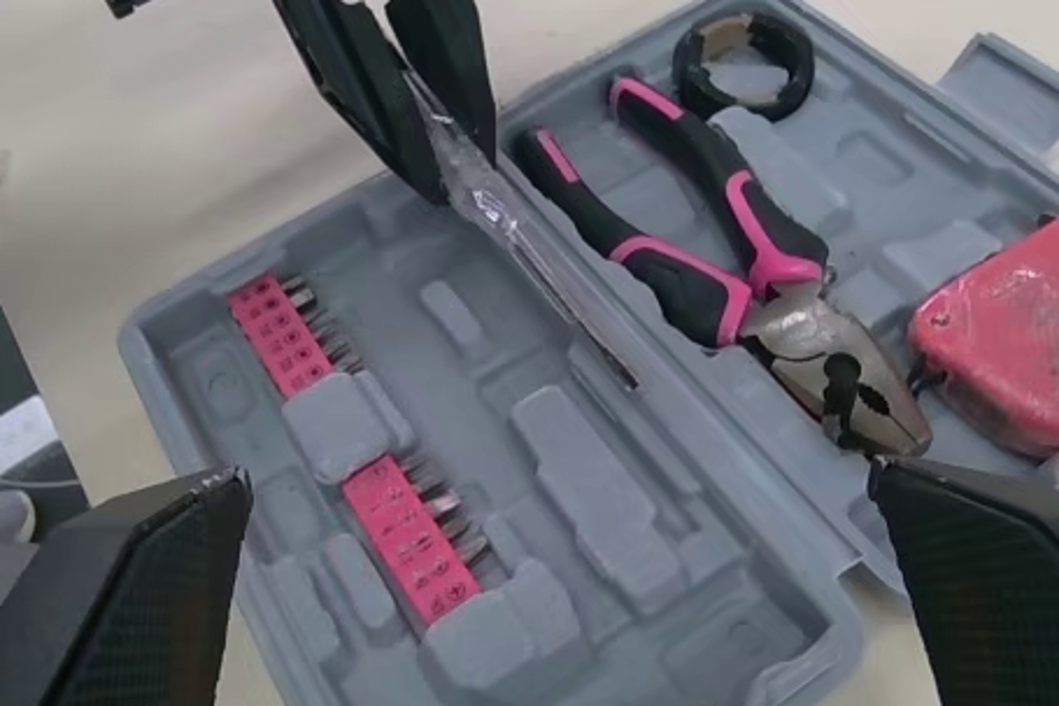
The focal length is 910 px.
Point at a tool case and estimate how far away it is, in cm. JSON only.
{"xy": [678, 527], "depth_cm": 23.1}
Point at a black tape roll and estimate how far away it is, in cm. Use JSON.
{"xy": [764, 33], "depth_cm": 30.4}
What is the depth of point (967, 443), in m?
0.233
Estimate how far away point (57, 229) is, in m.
0.337
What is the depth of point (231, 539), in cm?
9.9
